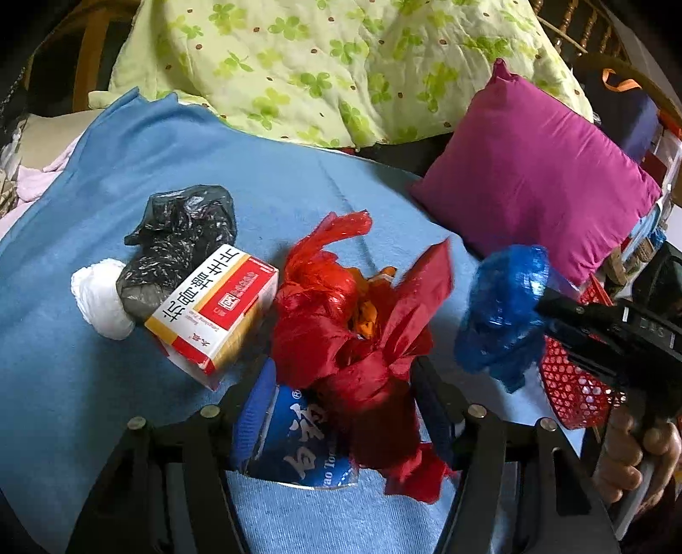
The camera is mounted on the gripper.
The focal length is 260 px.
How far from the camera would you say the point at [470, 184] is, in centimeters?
Close to 37.7 centimeters.
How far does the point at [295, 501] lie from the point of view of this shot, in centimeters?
Approximately 11.8 centimeters.
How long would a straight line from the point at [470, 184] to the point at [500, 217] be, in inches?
Approximately 3.0 inches.
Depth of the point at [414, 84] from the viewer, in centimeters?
Maybe 54.0 centimeters.
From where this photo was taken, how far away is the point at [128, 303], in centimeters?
It's about 12.9 centimeters away.
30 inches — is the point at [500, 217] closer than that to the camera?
yep
